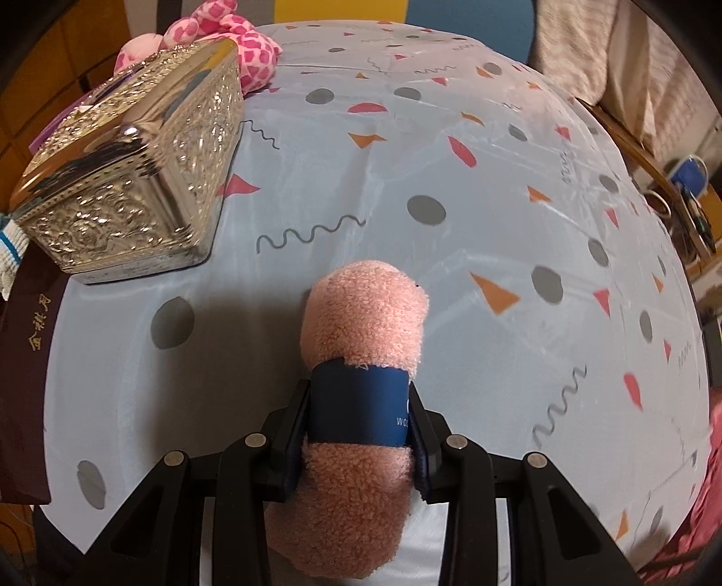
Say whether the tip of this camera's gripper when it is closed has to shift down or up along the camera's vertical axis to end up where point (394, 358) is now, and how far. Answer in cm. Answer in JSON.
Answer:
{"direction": "up", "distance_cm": 2.2}

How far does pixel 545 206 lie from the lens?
0.632 ft

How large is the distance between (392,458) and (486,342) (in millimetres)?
92

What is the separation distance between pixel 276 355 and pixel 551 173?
0.31 meters

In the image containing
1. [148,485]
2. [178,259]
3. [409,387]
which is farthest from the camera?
[178,259]

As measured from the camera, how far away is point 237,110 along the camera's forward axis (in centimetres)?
15.8

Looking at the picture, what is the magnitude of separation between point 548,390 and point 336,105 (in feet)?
0.98

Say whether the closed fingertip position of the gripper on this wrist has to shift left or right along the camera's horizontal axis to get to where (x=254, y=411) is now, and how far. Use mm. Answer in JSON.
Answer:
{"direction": "left", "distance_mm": 47}

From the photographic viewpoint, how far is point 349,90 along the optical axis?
0.779 ft

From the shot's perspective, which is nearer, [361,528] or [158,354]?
[361,528]

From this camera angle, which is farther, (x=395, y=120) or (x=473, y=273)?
(x=395, y=120)

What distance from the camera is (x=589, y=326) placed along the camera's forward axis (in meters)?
0.15

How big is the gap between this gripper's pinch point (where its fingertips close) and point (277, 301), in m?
0.06

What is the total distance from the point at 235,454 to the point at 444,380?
10.1 centimetres

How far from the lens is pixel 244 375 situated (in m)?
0.12

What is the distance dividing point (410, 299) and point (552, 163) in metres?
0.29

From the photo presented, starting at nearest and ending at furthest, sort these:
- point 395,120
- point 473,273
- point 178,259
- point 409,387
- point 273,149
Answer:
point 409,387
point 178,259
point 473,273
point 273,149
point 395,120

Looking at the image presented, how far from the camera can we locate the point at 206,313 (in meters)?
0.13

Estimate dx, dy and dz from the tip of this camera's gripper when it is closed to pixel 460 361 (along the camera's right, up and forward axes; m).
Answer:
(0.054, 0.012, 0.006)

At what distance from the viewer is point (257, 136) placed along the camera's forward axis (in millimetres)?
193

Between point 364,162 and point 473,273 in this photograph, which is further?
point 364,162

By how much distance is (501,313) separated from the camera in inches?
5.86

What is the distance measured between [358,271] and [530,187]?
0.21 meters

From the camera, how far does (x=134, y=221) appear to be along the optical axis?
0.09 m

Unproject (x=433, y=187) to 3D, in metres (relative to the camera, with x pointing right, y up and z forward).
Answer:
(0.058, 0.094, 0.184)

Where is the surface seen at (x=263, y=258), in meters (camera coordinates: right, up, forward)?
(-0.051, 0.032, 0.149)

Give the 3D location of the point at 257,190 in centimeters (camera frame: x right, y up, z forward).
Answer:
(-6.7, 8.5, 16.9)
